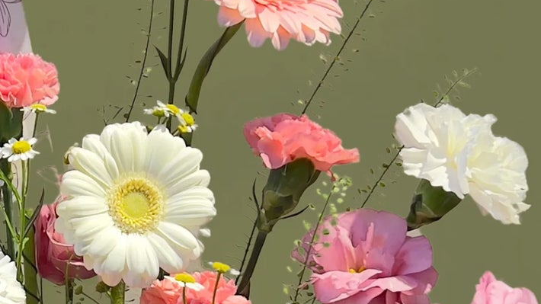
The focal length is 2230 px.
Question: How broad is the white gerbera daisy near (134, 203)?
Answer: ~8.1 centimetres

